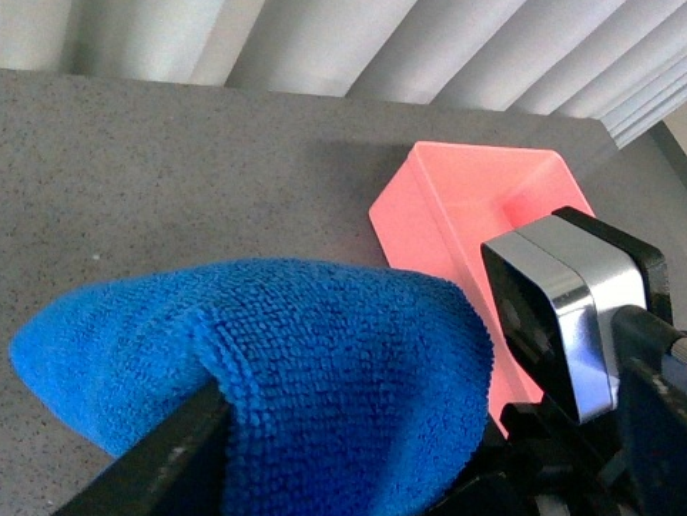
Please report the distance between the lens and point (577,302).
(A) 5.8 inches
(B) 1.5 inches
(C) 3.0 inches
Answer: (A)
Please report the distance between the lens and point (515,324).
(A) 12.8 inches
(B) 6.9 inches
Answer: (B)
Please report the distance between the lens and point (197,302).
(A) 8.8 inches
(B) 2.7 inches
(C) 4.0 inches
(D) 5.9 inches
Answer: (C)
Please report the distance between the lens and point (376,116).
(A) 27.8 inches
(B) 45.0 inches
Answer: (A)
Please report the distance between the lens and point (177,469).
(A) 2.8 inches
(B) 1.3 inches
Answer: (A)
Please report the distance between the lens and point (506,130).
(A) 23.1 inches
(B) 33.9 inches
(C) 73.2 inches
(D) 49.8 inches
Answer: (B)
What's the z-distance of point (36,235) from the camera?
(A) 16.4 inches
(B) 49.5 inches
(C) 9.5 inches
(D) 28.5 inches
Answer: (A)
